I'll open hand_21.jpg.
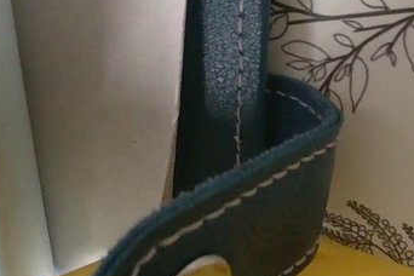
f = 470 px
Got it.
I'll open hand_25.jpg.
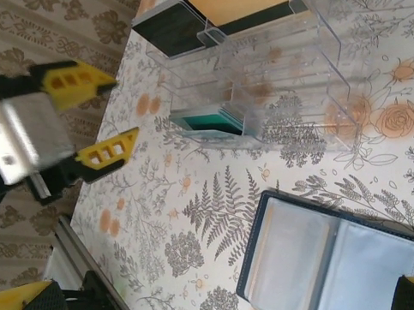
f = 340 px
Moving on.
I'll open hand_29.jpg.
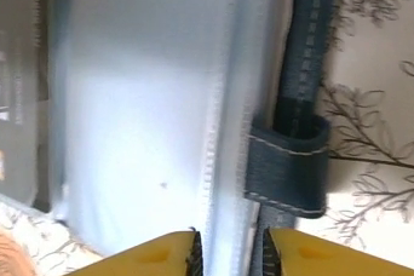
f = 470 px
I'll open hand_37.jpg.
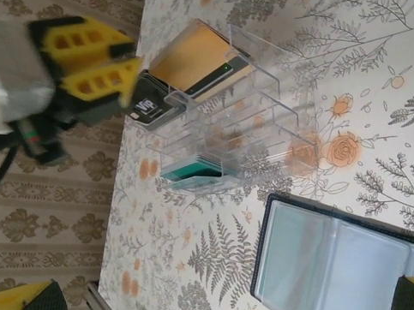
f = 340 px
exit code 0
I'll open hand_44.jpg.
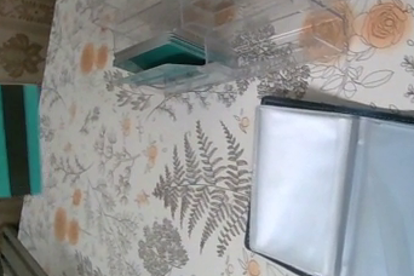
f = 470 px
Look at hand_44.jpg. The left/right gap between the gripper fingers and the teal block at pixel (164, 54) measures 5 centimetres left.
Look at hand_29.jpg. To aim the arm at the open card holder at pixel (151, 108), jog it 2 centimetres left and 1 centimetre up.
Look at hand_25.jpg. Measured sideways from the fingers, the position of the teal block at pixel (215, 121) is 1 centimetre left.
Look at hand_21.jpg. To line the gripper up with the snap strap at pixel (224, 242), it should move 0 centimetres left and 3 centimetres up.
